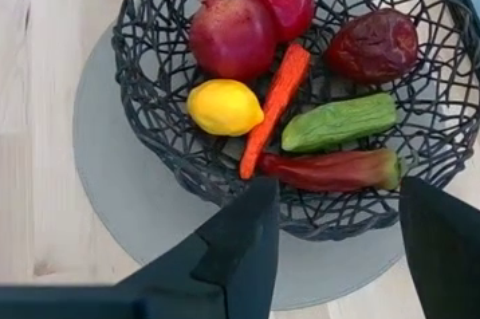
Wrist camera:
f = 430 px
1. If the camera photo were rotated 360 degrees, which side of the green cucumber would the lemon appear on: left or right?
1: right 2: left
2
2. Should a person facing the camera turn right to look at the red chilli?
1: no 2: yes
1
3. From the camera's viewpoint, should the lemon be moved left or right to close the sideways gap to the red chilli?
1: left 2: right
2
